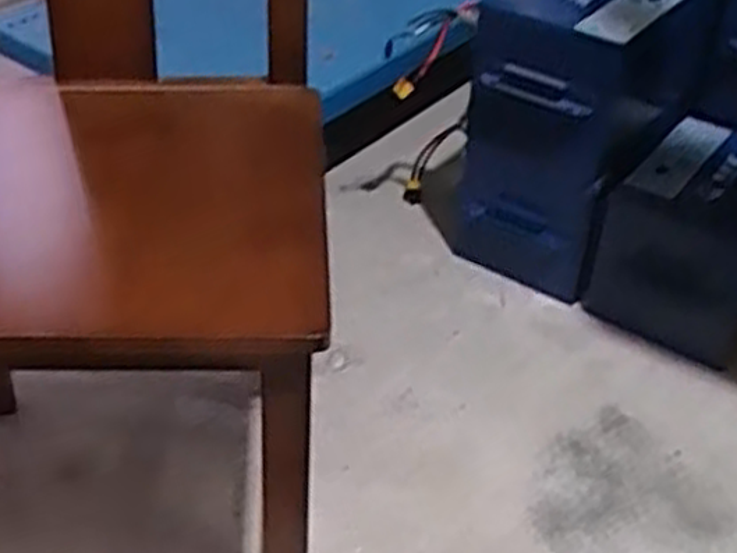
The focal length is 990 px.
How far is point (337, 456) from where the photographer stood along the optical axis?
1.10m

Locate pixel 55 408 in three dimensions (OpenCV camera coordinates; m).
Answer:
(-0.364, 0.154, 1.129)

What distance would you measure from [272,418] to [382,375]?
21.07 inches

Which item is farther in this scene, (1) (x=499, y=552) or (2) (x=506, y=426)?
(2) (x=506, y=426)

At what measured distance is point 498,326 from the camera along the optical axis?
132.9cm

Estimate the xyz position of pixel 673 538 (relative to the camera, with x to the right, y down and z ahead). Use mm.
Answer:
(310, 268, 1054)

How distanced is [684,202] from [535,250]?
0.647 ft

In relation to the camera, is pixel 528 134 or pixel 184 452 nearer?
pixel 184 452

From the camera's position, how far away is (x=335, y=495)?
3.490ft

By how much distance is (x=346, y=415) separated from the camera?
3.802 ft

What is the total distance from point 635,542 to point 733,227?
0.41 metres

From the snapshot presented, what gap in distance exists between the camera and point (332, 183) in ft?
5.26

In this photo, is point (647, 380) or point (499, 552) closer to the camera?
point (499, 552)

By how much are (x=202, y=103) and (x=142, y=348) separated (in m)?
0.31

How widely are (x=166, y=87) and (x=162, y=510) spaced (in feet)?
1.49

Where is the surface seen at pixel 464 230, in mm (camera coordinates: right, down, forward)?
(133, -64, 1397)

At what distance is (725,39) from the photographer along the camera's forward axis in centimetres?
133.2

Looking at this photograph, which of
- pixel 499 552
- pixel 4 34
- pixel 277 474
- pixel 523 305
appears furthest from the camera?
pixel 4 34

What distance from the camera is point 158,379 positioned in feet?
3.83

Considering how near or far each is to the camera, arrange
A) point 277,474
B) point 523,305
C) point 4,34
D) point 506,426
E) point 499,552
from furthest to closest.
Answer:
point 4,34 > point 523,305 > point 506,426 > point 499,552 > point 277,474

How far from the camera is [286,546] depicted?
0.80 meters

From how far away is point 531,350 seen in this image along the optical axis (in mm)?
1282

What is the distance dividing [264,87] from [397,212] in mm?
653
